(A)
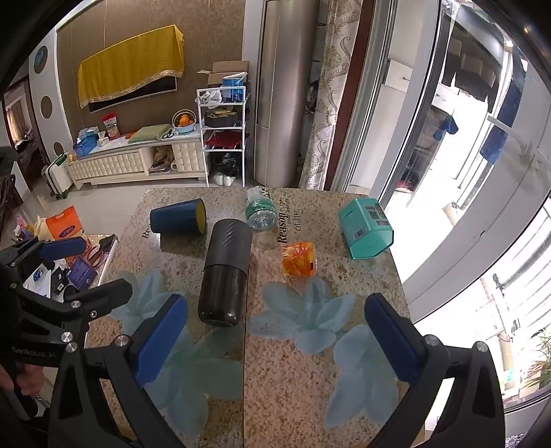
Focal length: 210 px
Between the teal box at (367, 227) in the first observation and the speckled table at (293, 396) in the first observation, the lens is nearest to the speckled table.
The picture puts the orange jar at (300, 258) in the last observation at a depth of 35.6cm.
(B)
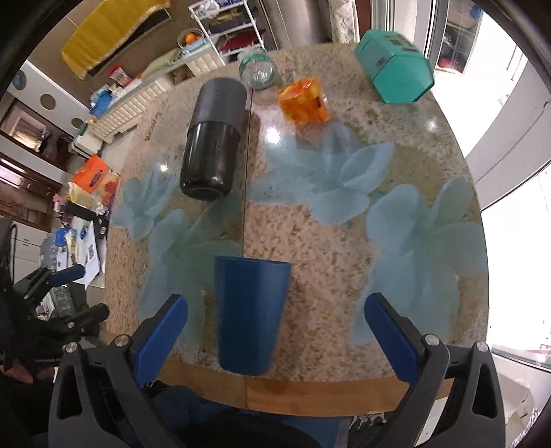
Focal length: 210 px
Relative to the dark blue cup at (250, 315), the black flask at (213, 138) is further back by 5.8cm.
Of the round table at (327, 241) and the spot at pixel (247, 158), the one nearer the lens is the round table at (327, 241).
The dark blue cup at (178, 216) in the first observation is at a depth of 39.3cm.
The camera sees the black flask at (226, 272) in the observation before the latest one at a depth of 31.5cm.
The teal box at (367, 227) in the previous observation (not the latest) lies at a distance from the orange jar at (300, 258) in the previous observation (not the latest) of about 14.0cm.
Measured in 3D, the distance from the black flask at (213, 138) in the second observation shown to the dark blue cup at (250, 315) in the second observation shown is 20.2cm.
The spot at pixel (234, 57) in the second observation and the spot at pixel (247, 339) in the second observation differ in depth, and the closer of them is the spot at pixel (247, 339) in the second observation.
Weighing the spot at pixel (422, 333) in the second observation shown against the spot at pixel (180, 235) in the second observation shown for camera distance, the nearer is the spot at pixel (422, 333) in the second observation shown.
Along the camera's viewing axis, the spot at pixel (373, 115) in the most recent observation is 25.3cm out.
